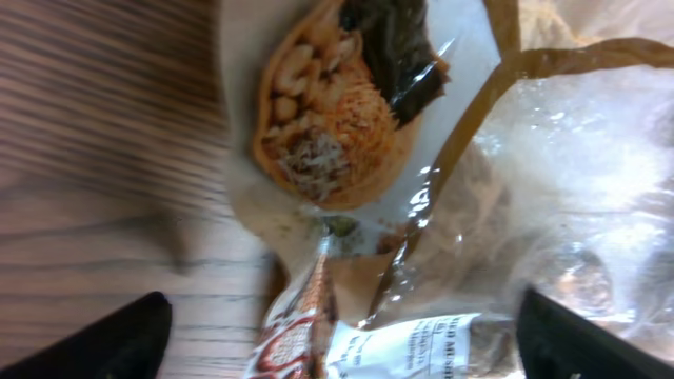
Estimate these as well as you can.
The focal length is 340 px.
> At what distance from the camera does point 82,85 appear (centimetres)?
7.6 cm
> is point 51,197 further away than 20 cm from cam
no
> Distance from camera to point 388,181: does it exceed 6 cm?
yes
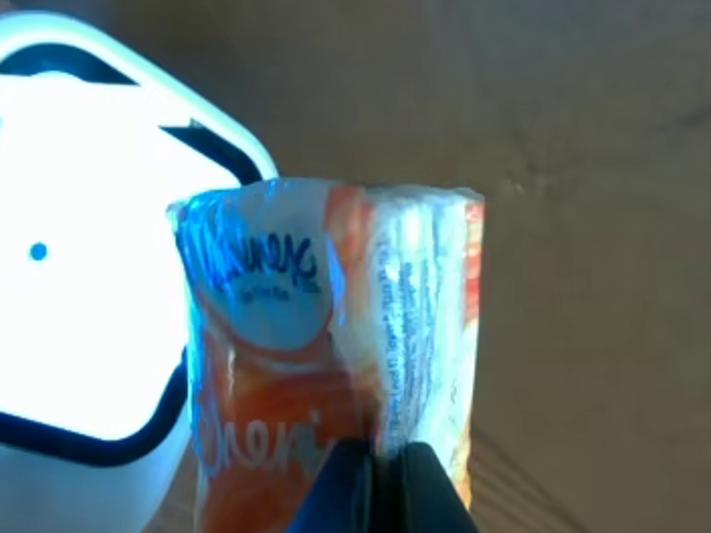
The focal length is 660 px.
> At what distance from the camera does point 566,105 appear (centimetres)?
20.7 cm
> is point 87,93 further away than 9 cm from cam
yes
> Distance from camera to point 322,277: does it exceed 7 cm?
yes
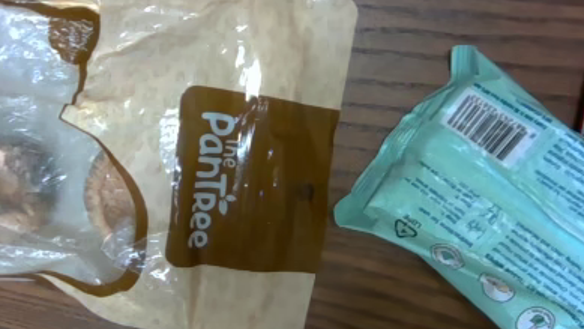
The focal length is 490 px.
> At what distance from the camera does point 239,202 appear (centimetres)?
19.0 cm
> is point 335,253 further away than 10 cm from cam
yes
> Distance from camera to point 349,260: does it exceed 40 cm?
no
